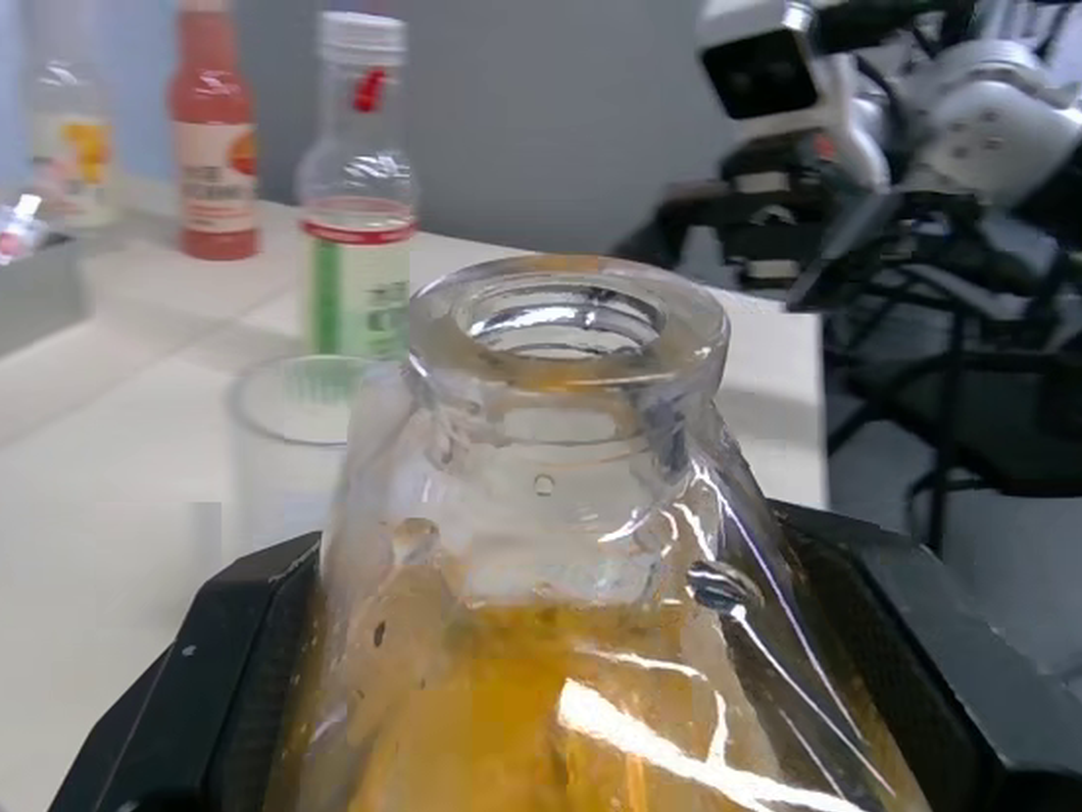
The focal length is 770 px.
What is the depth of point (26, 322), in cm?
45.7
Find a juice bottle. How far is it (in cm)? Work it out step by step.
Pixel: (208, 99)
Edges: (175, 133), (253, 126)
Apparent size = sqrt((253 - 175)**2 + (133 - 126)**2) = 78 px
True size ~ 6.0 cm
Depth = focal length * true size / apparent size = 770 * 6.0 / 78 = 59.2 cm
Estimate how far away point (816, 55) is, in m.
0.28
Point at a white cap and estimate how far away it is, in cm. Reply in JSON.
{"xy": [351, 38], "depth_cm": 35.9}
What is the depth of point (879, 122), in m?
0.33
